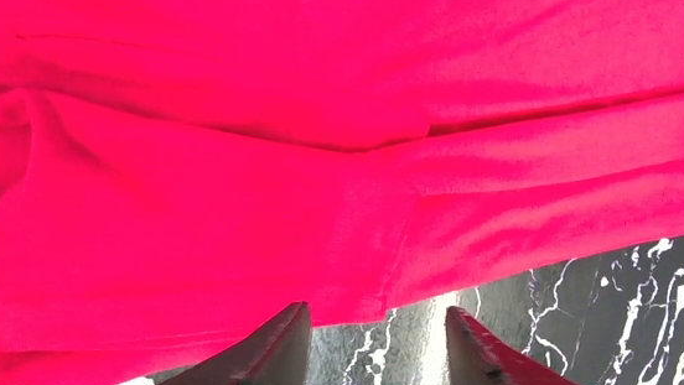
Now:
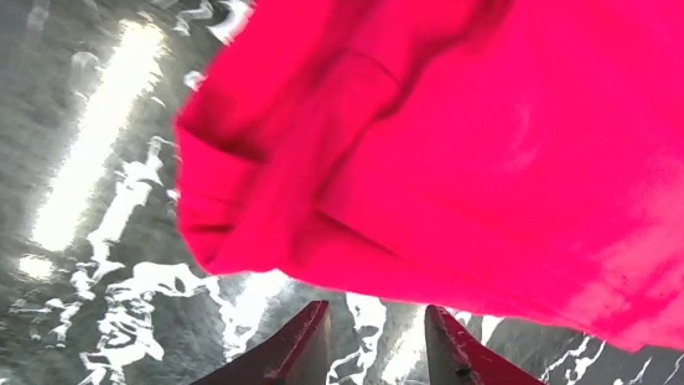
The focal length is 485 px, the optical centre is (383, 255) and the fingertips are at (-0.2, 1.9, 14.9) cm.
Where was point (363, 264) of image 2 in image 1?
[65, 372]
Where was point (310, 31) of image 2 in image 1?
out of view
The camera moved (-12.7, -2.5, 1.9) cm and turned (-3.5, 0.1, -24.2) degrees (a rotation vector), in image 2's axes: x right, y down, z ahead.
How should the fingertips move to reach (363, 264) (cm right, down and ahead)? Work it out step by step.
Same point in image 1: (65, 372)
Lens distortion: small
Without the rotation = (65, 372) rotated by (3.5, -0.1, 24.2) degrees = (51, 202)
Disparity in x = 51 − 363 = -312 px
Pixels from centre = 51 − 383 = -332 px
Depth = (focal length × move right − pixels from centre × move ahead) / disparity = (485 × (-12.7) − (-332) × 1.9) / (-312) = (-6159.5 − (-630.8)) / (-312) = -5528.7 / (-312) = 17.7 cm
Right of the camera = (x − centre x) × depth / focal length = (363 − 383) × 17.7 / 485 = -0.7 cm
Down from the camera = (y − centre y) × depth / focal length = (264 − 255) × 17.7 / 485 = 0.3 cm
Offset = (right, down, depth) − fingertips = (-0.7, 0.3, 17.7) − (-0.2, 1.9, 14.9) = (-0.5, -1.6, 2.8) cm
Between the fingers? no
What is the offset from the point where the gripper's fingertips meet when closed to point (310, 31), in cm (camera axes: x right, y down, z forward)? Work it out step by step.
Same point in image 1: out of view, so can't triangulate
Depth by eye ≈ 15.2 cm
Right of the camera = (x − centre x) × depth / focal length = (310 − 383) × 15.2 / 485 = -2.3 cm
Down from the camera = (y − centre y) × depth / focal length = (31 − 255) × 15.2 / 485 = -7.0 cm
Offset = (right, down, depth) − fingertips = (-2.3, -7.0, 15.2) − (-0.2, 1.9, 14.9) = (-2.1, -8.9, 0.3) cm
Between the fingers? no
